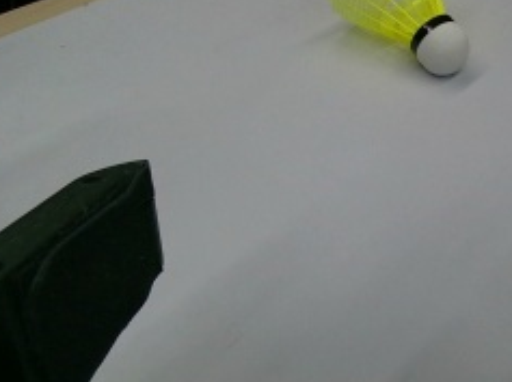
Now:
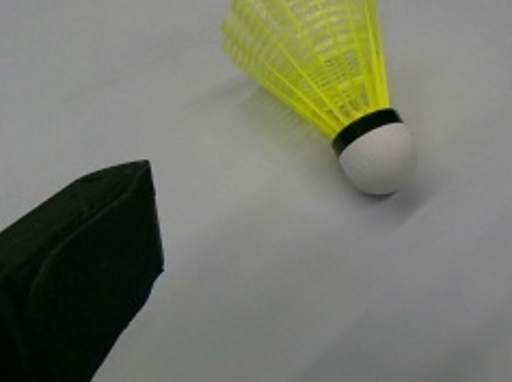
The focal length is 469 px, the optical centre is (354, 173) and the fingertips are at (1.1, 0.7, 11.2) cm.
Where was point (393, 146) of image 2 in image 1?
[451, 36]
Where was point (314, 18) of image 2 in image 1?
out of view
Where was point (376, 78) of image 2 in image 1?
out of view
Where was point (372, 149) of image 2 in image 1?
[437, 40]
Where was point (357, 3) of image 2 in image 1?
out of view
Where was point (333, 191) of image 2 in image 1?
[412, 78]
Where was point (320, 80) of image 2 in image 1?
[401, 0]
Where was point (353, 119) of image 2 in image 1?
[423, 22]
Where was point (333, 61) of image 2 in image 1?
out of view
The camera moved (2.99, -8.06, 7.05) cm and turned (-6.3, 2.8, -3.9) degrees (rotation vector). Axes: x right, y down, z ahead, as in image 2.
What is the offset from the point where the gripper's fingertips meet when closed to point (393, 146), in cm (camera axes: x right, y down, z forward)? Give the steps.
Match in image 1: (451, 36)
Lens distortion: small
Without the rotation = (451, 36) rotated by (6.3, -2.8, 3.9) degrees = (442, -14)
Parallax in y = -14 - 146 = -160 px
Pixels from centre = -14 - 173 = -187 px
Depth = (focal length · move down - pixels from centre · move ahead) / parallax = (469 · (-8.06) - (-187) · 7.05) / (-160) = (-3780.14 - (-1318.35)) / (-160) = -2461.79 / (-160) = 15.4 cm
Right of the camera = (x - centre x) · depth / focal length = (393 - 354) · 15.4 / 469 = 1.3 cm
Down from the camera = (y - centre y) · depth / focal length = (146 - 173) · 15.4 / 469 = -0.9 cm
From the fingertips = (right, down, depth) - fingertips = (1.3, -0.9, 15.4) - (1.1, 0.7, 11.2) = (0.2, -1.6, 4.2) cm
Between the fingers? no
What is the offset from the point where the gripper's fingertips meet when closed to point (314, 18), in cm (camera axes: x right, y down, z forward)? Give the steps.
Match in image 1: out of view, so can't triangulate
Depth ≈ 15.4 cm
Right of the camera = (x - centre x) · depth / focal length = (314 - 354) · 15.4 / 469 = -1.3 cm
Down from the camera = (y - centre y) · depth / focal length = (18 - 173) · 15.4 / 469 = -5.1 cm
From the fingertips = (right, down, depth) - fingertips = (-1.3, -5.1, 15.4) - (1.1, 0.7, 11.2) = (-2.4, -5.8, 4.2) cm
Between the fingers? no
